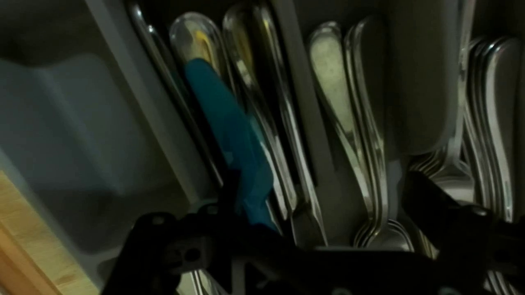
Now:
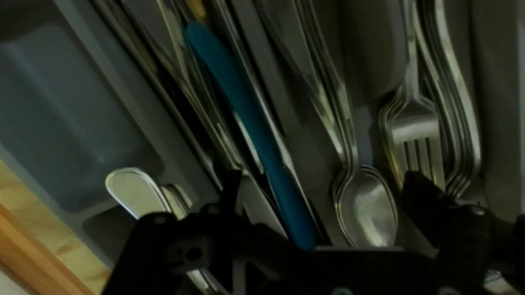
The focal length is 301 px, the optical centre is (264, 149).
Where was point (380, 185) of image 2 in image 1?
[404, 243]
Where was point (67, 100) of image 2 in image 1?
[94, 130]
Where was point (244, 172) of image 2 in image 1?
[271, 219]
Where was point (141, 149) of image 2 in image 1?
[164, 185]
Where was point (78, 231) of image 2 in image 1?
[90, 272]
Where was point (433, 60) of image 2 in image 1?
[475, 125]
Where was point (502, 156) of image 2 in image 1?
out of view
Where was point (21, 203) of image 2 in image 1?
[27, 228]
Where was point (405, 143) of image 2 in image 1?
hidden
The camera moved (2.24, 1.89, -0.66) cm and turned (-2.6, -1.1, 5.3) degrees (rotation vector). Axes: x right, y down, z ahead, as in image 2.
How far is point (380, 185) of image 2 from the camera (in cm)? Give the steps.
Same point in image 1: (404, 243)
Lens distortion: small
With the camera's turn undone = (404, 243) rotated by (2.6, 1.1, -5.3) degrees = (417, 216)
Shift in x = 417 - 380 = 37 px
Pixels from centre = 417 - 264 = 153 px
Depth = (focal length * move right - pixels from centre * move ahead) / shift = (301 * 2.24 - 153 * (-0.66)) / 37 = (674.24 - (-100.98)) / 37 = 775.22 / 37 = 21.0 cm
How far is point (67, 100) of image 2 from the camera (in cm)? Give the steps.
Same point in image 1: (94, 130)
Lens distortion: small
With the camera's turn undone = (94, 130) rotated by (2.6, 1.1, -5.3) degrees = (99, 132)
Shift in x = 99 - 67 = 32 px
Pixels from centre = 99 - 264 = -165 px
Depth = (focal length * move right - pixels from centre * move ahead) / shift = (301 * 2.24 - (-165) * (-0.66)) / 32 = (674.24 - 108.9) / 32 = 565.34 / 32 = 17.7 cm
